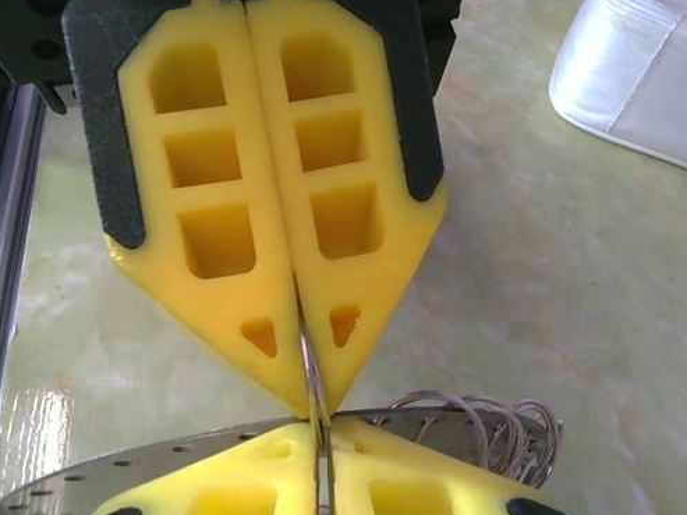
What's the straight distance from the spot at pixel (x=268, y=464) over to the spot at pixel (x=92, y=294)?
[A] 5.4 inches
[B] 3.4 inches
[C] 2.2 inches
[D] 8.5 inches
D
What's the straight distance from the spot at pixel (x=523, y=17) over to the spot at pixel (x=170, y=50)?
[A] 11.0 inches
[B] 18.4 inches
B
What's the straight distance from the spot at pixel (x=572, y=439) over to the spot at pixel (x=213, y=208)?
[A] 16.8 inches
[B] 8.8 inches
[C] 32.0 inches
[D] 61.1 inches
B
